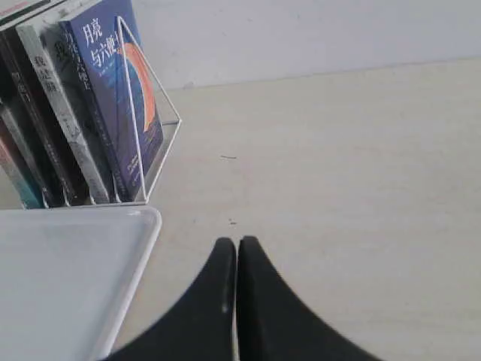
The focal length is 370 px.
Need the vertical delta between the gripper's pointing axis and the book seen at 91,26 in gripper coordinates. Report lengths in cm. up by 7.1
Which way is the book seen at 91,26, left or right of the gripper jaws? left
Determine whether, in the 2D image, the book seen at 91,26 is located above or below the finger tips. above
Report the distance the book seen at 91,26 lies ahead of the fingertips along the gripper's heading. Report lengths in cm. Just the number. 28.7
